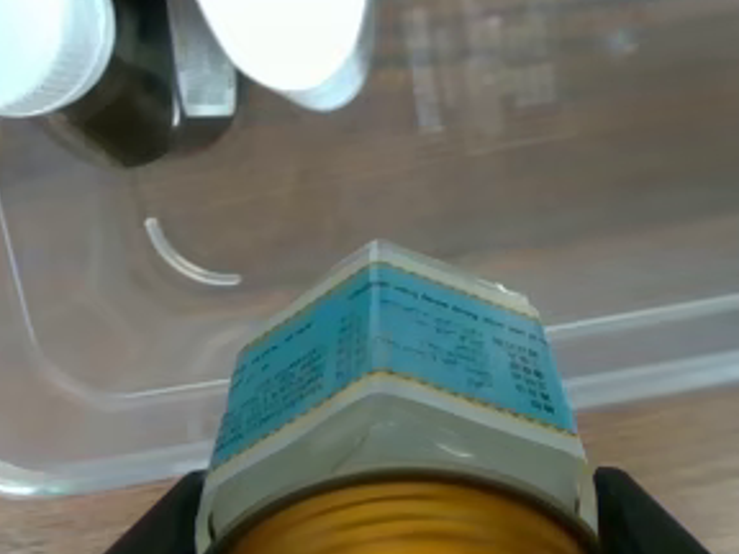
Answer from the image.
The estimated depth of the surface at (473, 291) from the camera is 106 mm.
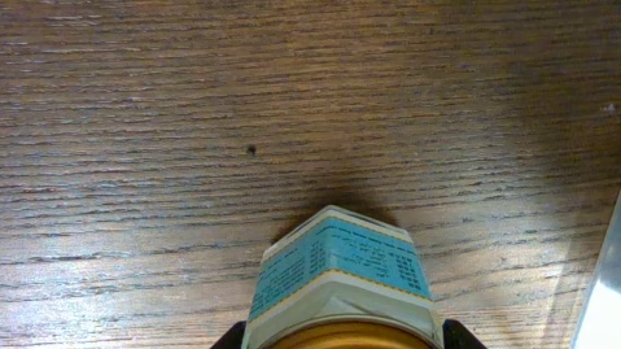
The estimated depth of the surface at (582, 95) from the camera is 96 mm.
